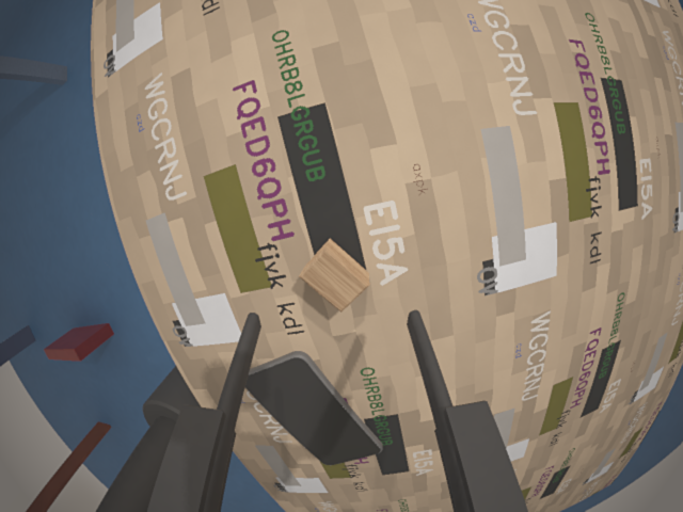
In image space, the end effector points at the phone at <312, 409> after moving down.
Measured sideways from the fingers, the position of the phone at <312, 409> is 2.1 cm to the left.
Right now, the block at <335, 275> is 3.6 cm from the gripper tips.
